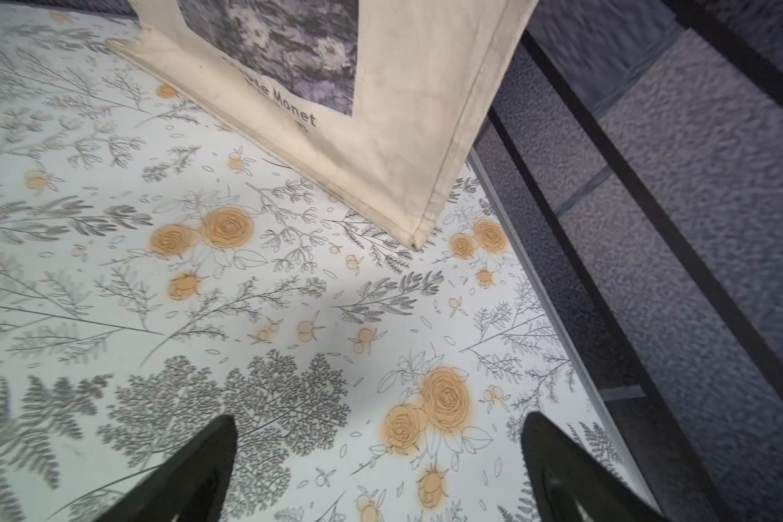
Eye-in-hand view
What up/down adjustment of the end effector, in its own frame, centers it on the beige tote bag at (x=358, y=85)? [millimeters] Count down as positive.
-101

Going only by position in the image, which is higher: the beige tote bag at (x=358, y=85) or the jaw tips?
the beige tote bag at (x=358, y=85)

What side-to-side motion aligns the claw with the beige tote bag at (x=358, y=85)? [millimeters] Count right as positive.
-15

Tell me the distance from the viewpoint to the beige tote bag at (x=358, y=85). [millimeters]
229

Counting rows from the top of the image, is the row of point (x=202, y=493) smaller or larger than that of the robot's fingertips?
larger

